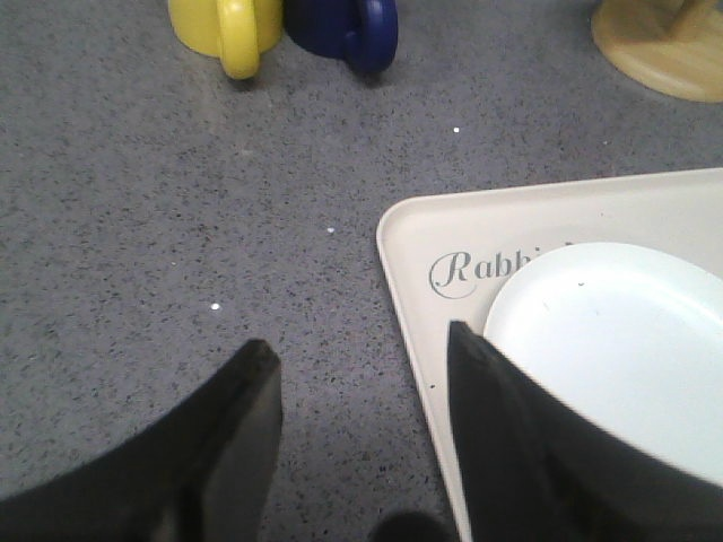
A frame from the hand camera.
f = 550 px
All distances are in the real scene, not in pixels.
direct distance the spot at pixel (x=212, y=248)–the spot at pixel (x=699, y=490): 11.5 in.
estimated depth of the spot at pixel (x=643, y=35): 19.5 in.
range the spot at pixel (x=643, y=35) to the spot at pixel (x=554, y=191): 9.1 in.
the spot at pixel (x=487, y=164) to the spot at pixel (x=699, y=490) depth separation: 13.0 in.
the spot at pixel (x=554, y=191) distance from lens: 14.5 in.
